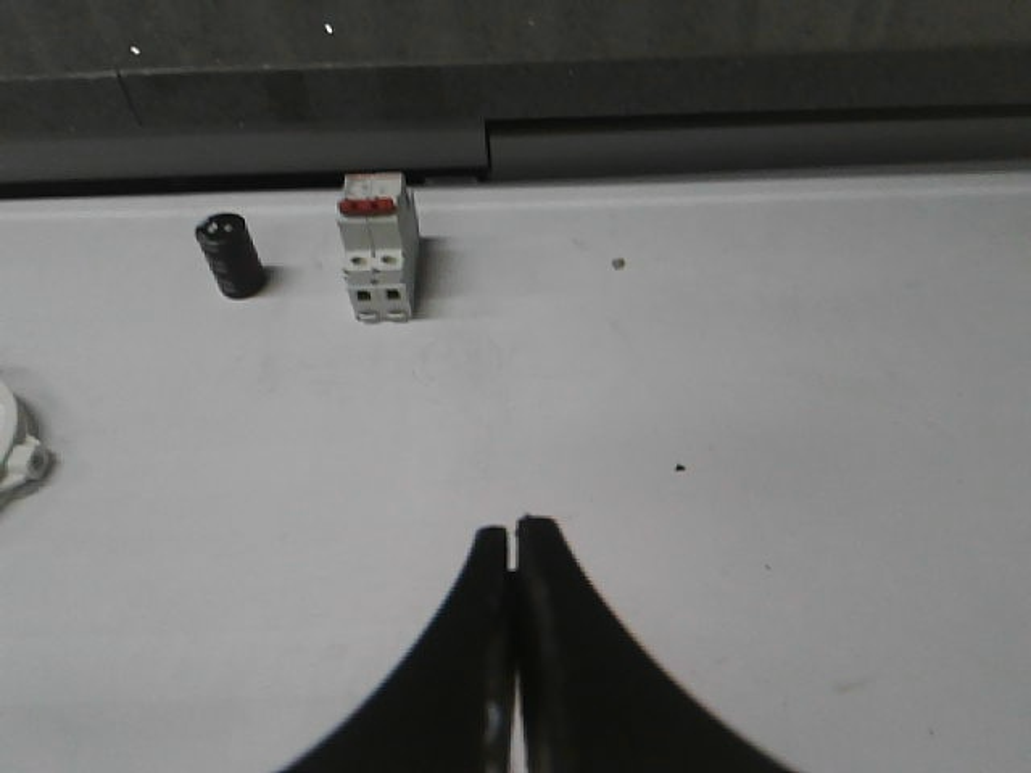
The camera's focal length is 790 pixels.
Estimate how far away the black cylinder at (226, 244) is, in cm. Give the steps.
True size ≈ 5.3 cm
Edge pixels: (214, 214), (247, 296)
Size in pixels = √((247 - 214)² + (296 - 214)²) = 88 px
Depth = focal length · true size / size in pixels = 790 · 5.3 / 88 = 47.6 cm
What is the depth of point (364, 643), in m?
0.351
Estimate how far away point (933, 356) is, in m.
0.451
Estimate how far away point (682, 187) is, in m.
0.564
